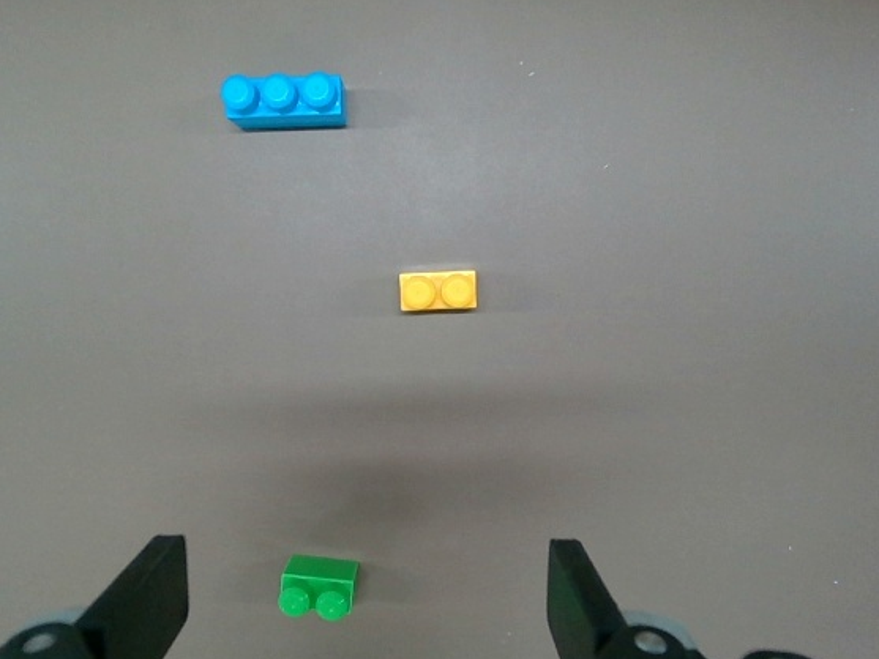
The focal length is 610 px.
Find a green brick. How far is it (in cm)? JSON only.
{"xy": [321, 585], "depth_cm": 52.6}
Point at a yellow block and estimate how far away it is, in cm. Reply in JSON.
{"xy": [437, 290], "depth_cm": 50.3}
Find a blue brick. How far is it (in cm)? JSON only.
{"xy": [284, 101], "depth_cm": 48.3}
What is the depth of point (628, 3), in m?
0.513
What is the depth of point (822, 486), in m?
0.548
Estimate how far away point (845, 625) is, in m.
0.559
